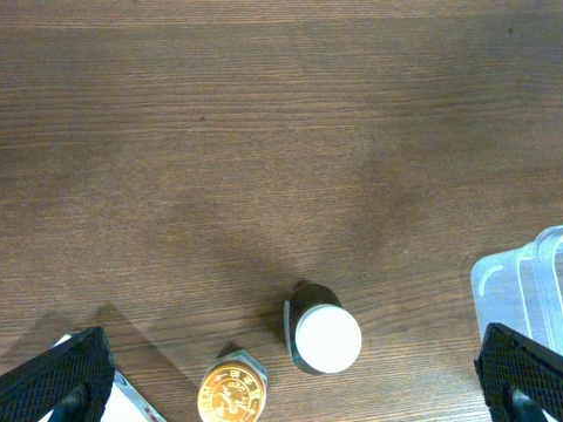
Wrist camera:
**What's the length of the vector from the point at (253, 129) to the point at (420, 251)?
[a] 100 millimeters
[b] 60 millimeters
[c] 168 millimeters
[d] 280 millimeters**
c

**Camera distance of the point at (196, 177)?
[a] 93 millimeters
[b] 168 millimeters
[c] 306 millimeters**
c

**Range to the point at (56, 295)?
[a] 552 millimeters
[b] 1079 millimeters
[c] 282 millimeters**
c

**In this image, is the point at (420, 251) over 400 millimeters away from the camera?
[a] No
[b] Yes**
a

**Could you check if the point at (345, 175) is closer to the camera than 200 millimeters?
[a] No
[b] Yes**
a

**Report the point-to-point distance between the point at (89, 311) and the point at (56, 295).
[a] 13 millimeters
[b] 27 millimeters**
b

